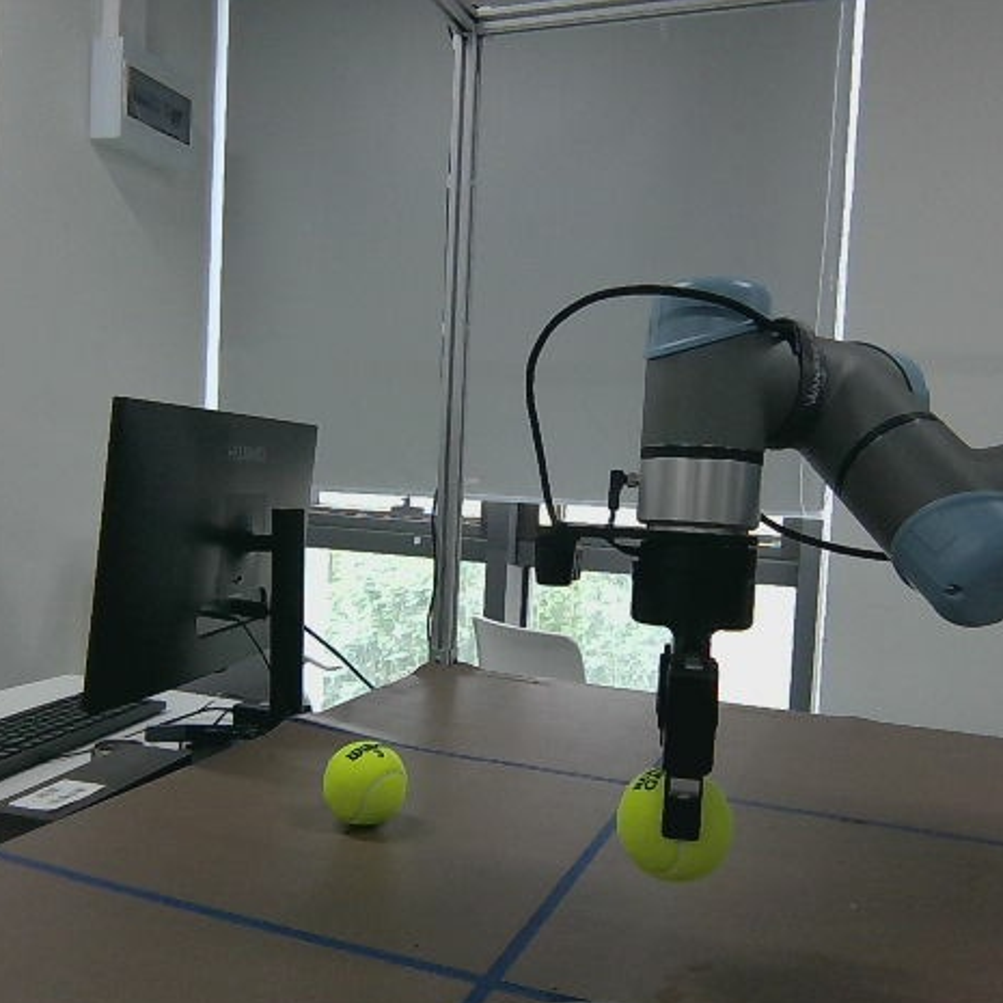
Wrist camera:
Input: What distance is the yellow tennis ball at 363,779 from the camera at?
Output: Approx. 0.796 meters
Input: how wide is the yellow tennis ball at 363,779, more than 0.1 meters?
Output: No
